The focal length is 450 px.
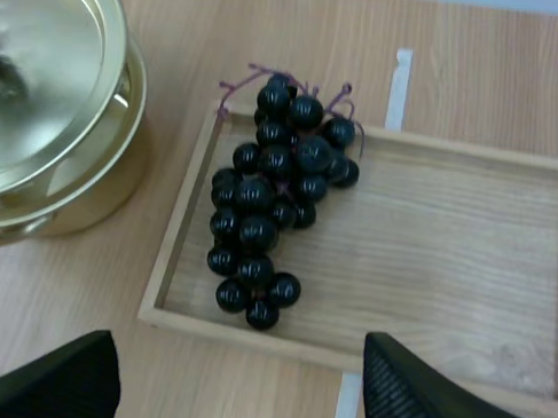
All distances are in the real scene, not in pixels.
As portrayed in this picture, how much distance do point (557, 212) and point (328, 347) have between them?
17.6cm

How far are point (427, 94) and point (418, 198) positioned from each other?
0.304ft

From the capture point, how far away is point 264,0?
0.389m

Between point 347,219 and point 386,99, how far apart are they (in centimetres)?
10.7

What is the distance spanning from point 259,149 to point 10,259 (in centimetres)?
19.2

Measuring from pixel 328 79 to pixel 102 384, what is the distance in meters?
0.295

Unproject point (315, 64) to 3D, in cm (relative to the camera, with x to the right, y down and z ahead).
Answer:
(2.9, -11.5, 35.8)

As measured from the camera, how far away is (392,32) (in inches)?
14.38

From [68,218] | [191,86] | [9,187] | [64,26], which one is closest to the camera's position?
[9,187]

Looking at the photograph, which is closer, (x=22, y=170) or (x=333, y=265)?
(x=22, y=170)

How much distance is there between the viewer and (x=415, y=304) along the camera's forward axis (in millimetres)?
271

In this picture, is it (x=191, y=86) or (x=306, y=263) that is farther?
(x=191, y=86)

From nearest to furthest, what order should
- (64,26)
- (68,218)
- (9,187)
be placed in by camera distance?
(9,187)
(64,26)
(68,218)

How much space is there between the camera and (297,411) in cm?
25.9

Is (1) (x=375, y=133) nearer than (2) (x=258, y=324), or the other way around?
(2) (x=258, y=324)

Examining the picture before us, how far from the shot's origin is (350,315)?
271 millimetres

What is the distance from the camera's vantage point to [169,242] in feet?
0.925

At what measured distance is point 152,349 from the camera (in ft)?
0.918

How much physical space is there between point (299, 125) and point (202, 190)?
0.276 ft

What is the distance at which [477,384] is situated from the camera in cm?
23.9

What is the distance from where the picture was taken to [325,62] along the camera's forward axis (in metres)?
0.358

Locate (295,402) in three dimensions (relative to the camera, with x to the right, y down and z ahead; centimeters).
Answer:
(1.0, 11.7, 26.1)

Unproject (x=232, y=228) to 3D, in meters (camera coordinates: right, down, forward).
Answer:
(-0.026, 0.011, 0.252)
